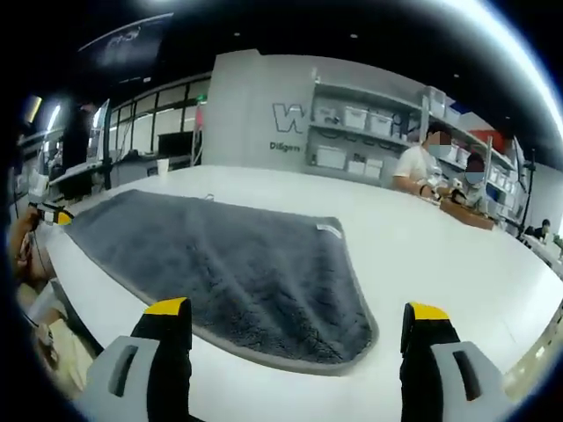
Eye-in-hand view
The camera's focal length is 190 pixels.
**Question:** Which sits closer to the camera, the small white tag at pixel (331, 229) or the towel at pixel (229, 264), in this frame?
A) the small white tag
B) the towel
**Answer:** B

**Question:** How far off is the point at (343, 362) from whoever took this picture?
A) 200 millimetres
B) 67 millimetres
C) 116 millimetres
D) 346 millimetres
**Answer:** C

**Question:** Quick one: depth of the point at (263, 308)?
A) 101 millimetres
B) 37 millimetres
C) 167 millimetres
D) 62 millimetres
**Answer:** C

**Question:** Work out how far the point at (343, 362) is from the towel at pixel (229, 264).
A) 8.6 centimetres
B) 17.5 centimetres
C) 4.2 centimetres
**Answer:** B

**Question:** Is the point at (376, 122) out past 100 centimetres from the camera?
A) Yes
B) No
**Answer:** A

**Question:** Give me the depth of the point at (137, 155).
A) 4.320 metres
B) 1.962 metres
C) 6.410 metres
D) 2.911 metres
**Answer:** B

